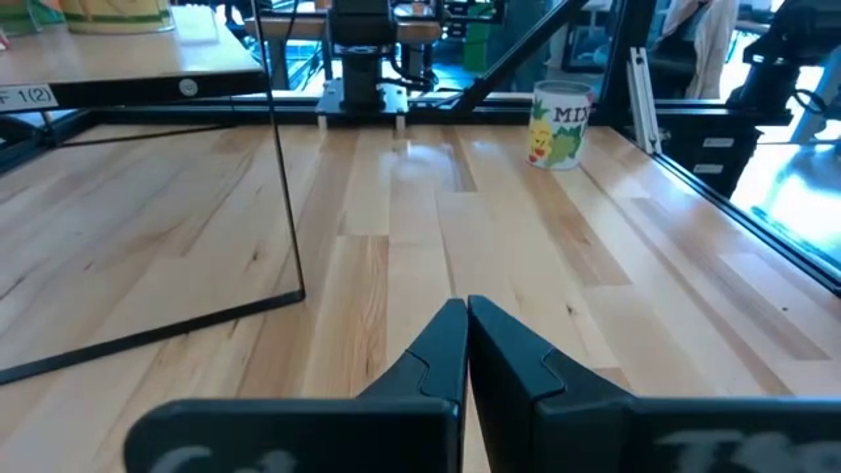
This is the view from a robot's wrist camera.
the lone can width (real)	6 centimetres
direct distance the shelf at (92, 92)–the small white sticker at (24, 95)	2 centimetres
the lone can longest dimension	10 centimetres
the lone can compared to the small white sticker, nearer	The small white sticker
